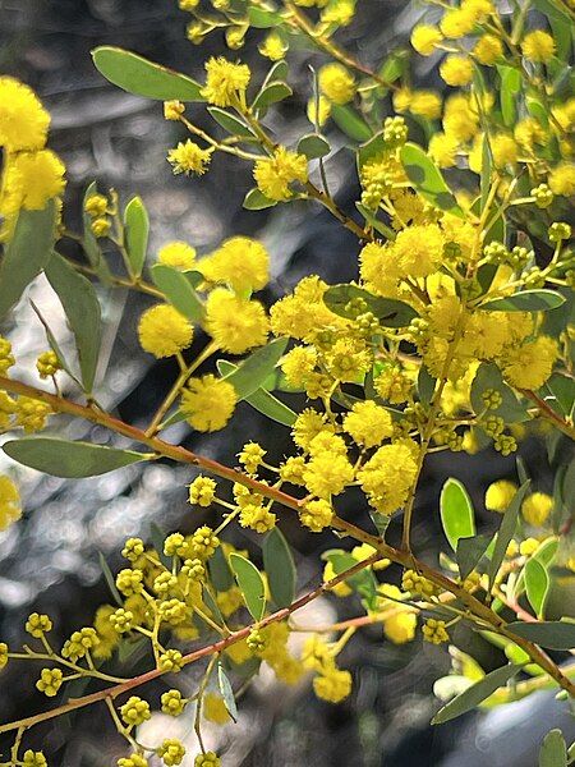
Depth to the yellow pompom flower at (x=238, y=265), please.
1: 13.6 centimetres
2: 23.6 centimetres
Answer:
2
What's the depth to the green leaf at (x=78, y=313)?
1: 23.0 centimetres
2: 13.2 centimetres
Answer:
1
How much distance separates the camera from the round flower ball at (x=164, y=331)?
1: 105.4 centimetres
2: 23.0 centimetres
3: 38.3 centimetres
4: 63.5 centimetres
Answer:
2
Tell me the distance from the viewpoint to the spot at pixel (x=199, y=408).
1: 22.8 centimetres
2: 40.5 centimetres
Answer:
1
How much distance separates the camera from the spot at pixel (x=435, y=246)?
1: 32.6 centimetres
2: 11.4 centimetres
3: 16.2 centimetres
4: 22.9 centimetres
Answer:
4
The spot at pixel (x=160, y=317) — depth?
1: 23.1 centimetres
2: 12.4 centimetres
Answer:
1
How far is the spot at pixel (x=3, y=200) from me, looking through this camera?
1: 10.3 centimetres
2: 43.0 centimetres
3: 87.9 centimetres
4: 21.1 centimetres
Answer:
4
